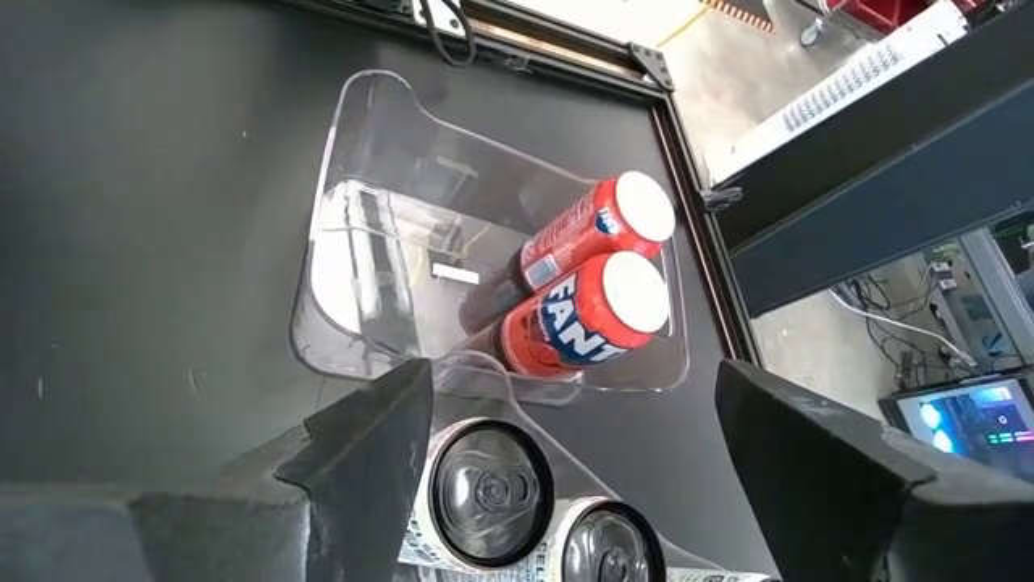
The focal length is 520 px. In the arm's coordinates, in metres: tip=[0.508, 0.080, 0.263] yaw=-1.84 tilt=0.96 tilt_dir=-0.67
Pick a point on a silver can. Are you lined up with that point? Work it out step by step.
Silver can: at (482, 503)
Spot straight below the gripper: (325, 505)
Error right in the image ≈ 0.029 m
Error up in the image ≈ -0.012 m
Image right, in the arm's axes = (cos(yaw), sin(yaw)) = (cos(-1.84), sin(-1.84)) = (-0.266, -0.964)
Image up, in the arm's axes = (-sin(yaw), cos(yaw)) = (0.964, -0.266)
Move = error right · image right + error up · image up = 0.029 · (-0.266, -0.964) + (-0.012) · (0.964, -0.266) = (-0.019, -0.025) m
New position = tip + move = (0.508, 0.080) + (-0.019, -0.025) = (0.489, 0.055) m
Distance to move = √((-0.019)² + (-0.025)²) = 0.031 m
Lined up (within 0.02 m)? 0.031 ≥ 0.02, so no
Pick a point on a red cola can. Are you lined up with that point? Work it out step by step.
Red cola can: at (619, 219)
Spot straight below the gripper: (325, 505)
Error right in the image ≈ 0.133 m
Error up in the image ≈ 0.175 m
Image right, in the arm's axes = (cos(yaw), sin(yaw)) = (cos(-1.84), sin(-1.84)) = (-0.266, -0.964)
Image up, in the arm's axes = (-sin(yaw), cos(yaw)) = (0.964, -0.266)
Move = error right · image right + error up · image up = 0.133 · (-0.266, -0.964) + 0.175 · (0.964, -0.266) = (0.133, -0.175) m
New position = tip + move = (0.508, 0.080) + (0.133, -0.175) = (0.641, -0.095) m
Distance to move = √(0.133² + (-0.175)²) = 0.220 m
Lined up (within 0.02 m)? 0.220 ≥ 0.02, so no
